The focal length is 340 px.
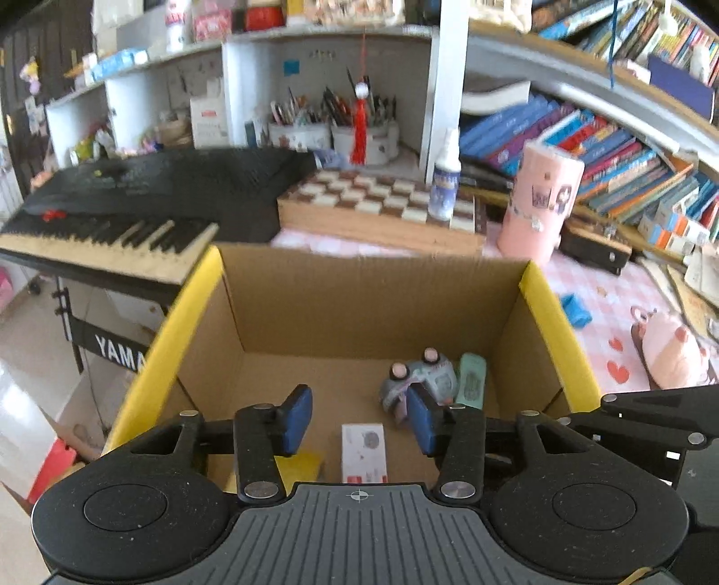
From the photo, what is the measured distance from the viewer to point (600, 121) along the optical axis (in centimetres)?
41.7

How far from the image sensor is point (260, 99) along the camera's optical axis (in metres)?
0.63

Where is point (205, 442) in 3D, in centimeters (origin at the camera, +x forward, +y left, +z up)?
(8.4, 4.5, -3.8)

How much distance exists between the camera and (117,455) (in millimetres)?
60

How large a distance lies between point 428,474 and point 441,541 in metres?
0.20

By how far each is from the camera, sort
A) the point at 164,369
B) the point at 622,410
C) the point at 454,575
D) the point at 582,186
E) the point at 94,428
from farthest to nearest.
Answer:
1. the point at 94,428
2. the point at 582,186
3. the point at 164,369
4. the point at 622,410
5. the point at 454,575

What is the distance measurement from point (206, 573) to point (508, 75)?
0.81 m

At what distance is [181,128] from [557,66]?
847 mm

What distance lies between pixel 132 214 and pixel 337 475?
1.730ft

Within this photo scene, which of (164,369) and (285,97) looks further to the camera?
(285,97)

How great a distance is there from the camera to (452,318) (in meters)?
0.26

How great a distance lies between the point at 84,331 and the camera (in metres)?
0.80

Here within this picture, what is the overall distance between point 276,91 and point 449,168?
55.8 cm

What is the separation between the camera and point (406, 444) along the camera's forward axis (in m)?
0.24

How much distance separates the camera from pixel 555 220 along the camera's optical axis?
0.38m

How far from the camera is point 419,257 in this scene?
227mm

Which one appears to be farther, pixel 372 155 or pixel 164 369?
pixel 372 155

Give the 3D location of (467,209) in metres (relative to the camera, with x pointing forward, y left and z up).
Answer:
(0.444, -0.150, 0.142)

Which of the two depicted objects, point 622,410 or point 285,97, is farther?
point 285,97

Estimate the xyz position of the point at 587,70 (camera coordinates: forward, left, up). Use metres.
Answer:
(0.364, -0.388, 0.411)

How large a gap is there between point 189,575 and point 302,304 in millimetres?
227

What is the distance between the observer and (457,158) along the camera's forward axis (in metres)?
0.36

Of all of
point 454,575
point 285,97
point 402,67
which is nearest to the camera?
point 454,575
